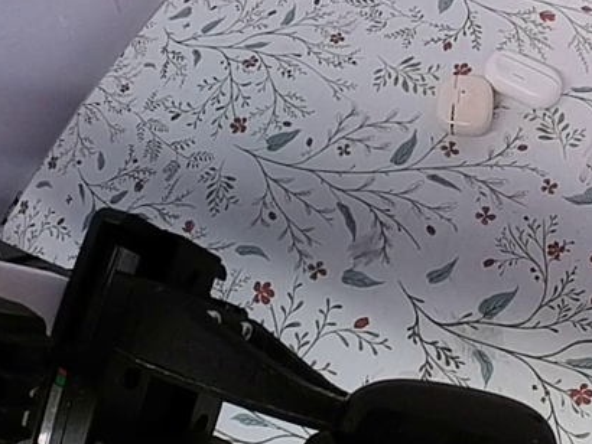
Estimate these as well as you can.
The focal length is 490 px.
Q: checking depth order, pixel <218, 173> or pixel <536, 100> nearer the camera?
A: pixel <536, 100>
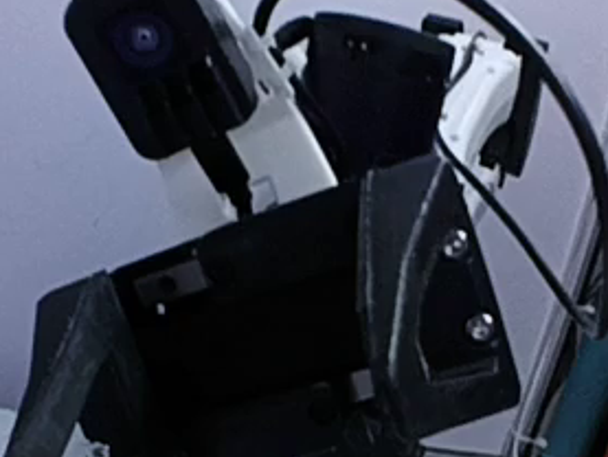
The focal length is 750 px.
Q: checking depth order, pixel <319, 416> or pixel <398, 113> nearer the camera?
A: pixel <319, 416>
